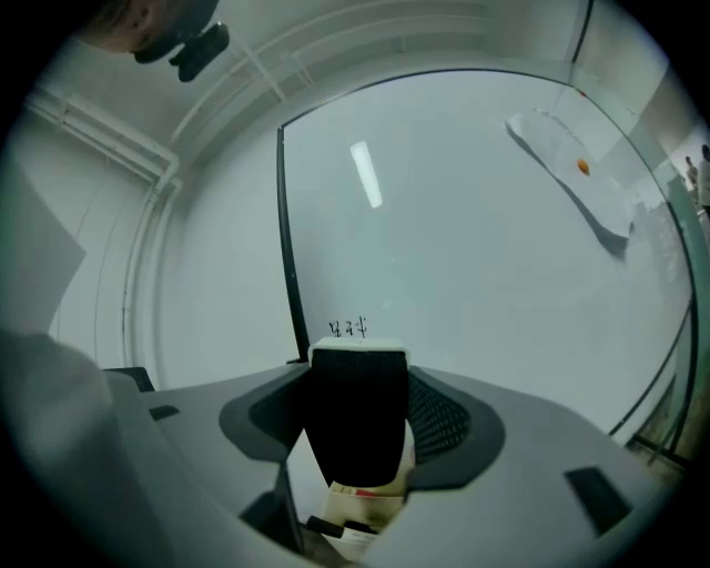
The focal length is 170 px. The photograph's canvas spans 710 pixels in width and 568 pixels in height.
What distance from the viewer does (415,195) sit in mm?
199

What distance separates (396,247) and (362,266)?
0.156 ft

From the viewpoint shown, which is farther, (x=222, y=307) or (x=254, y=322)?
(x=222, y=307)

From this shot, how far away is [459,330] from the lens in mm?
159

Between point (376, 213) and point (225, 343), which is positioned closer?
point (376, 213)

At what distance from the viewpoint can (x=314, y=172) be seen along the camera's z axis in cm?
26.0

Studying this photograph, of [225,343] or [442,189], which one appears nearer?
[442,189]

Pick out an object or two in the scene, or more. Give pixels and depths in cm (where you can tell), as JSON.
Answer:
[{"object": "whiteboard box", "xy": [363, 504]}, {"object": "eraser", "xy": [355, 433], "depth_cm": 8.8}]

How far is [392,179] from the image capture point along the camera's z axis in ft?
0.698

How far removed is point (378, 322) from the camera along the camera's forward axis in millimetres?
187

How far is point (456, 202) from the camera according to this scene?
181 millimetres

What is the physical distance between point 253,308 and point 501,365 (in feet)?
1.820

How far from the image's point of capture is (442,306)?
0.169 m

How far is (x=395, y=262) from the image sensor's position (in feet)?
0.633

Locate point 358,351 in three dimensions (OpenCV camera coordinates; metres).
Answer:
(0.001, 0.041, 0.097)

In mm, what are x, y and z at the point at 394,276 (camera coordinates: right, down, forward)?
(43, -8, 190)

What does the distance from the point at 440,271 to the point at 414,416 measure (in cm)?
14.5

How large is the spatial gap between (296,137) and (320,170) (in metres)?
0.174
